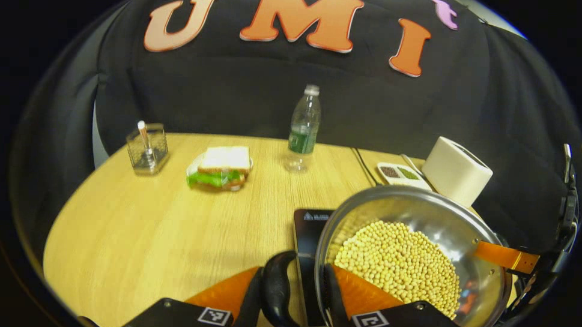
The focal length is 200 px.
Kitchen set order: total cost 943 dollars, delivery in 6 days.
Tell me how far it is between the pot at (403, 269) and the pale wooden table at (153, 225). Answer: 38.6 centimetres
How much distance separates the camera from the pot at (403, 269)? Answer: 16.9 centimetres
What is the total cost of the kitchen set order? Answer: The total cost of the kitchen set order is 943 dollars.
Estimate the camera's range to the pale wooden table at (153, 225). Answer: 25.1 centimetres
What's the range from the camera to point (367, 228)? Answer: 22.5 centimetres
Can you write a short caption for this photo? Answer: A robot gripper reaches over a wooden table beside a metal container of small yellow beans, with a sandwich and a bottle further back.
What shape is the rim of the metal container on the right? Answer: The rim of the metal container is round.
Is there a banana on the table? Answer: No, there is no banana on the table.
